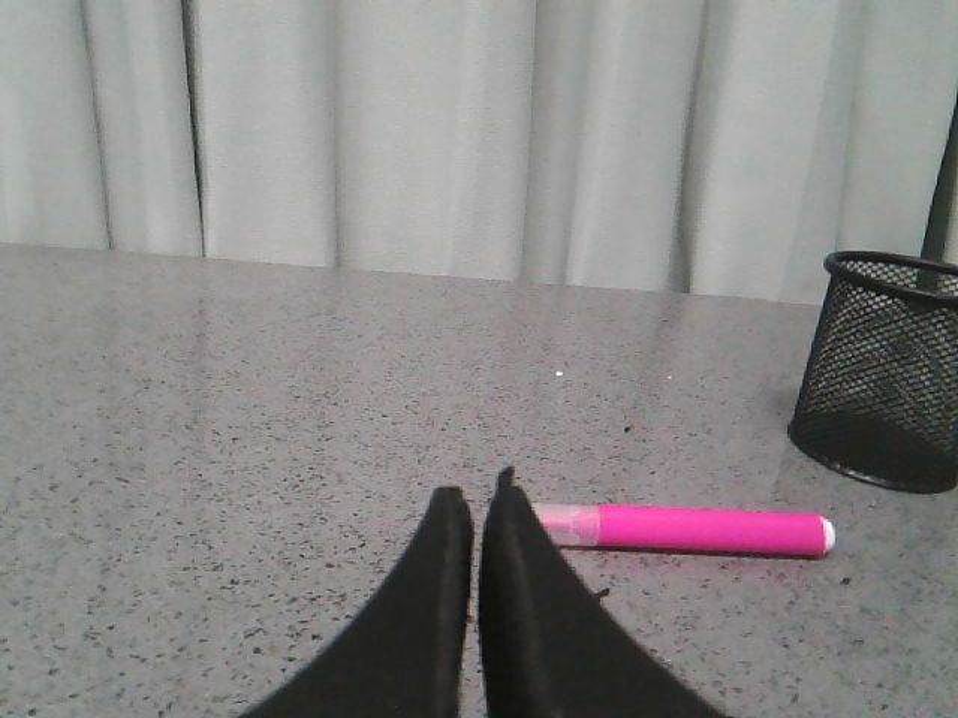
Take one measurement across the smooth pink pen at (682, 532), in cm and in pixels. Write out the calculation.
True size: about 1.5 cm
Edge pixels: (682, 549), (684, 509)
Size in pixels = sqrt((684 - 682)^2 + (549 - 509)^2) = 40 px
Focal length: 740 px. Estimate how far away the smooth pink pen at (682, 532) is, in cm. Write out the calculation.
Distance = focal length * true size / size in pixels = 740 * 1.5 / 40 = 27.8 cm
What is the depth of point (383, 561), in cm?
26.6
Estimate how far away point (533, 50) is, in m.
0.575
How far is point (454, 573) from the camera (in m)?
0.085
